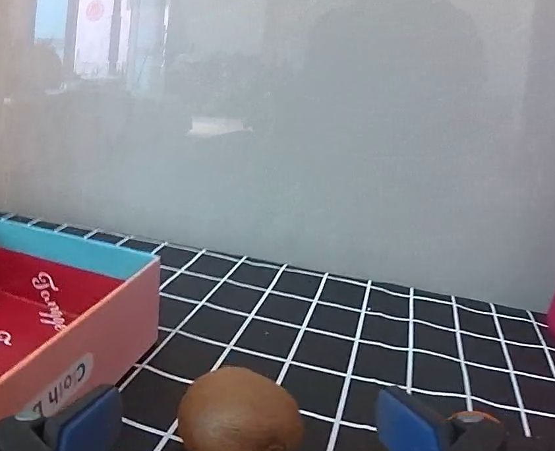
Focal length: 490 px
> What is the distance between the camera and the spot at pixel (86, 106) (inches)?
19.7
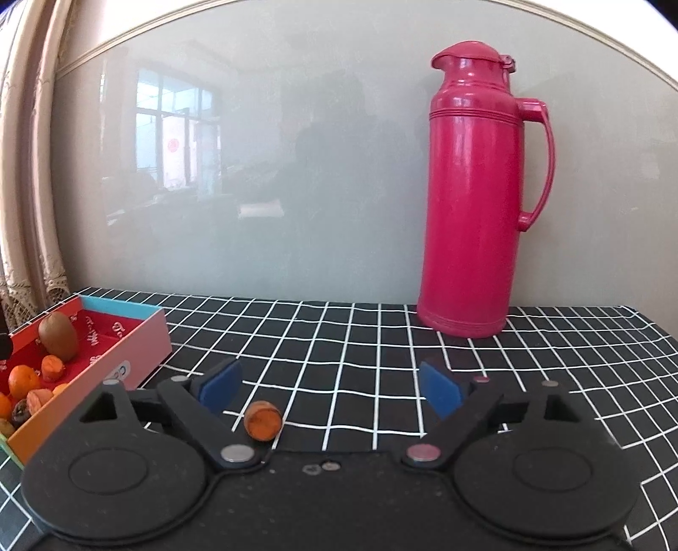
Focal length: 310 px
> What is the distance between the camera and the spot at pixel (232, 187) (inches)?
18.6
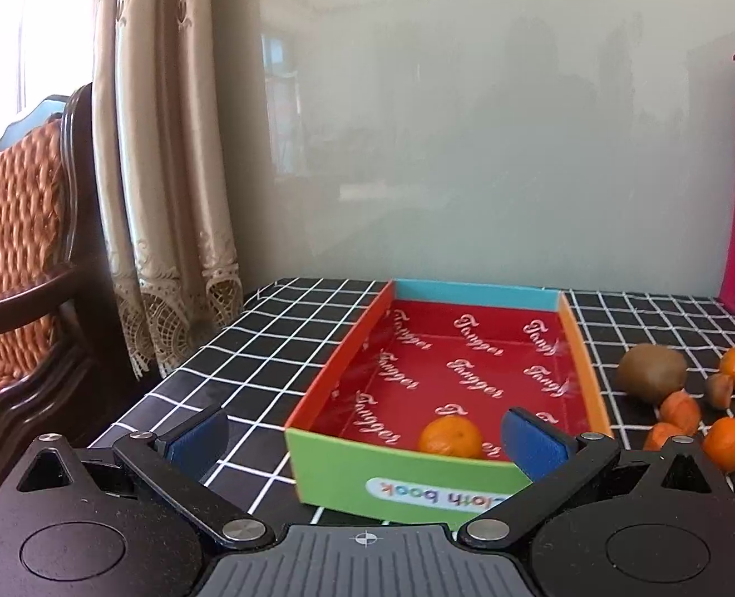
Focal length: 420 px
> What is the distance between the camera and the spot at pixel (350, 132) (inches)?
22.4
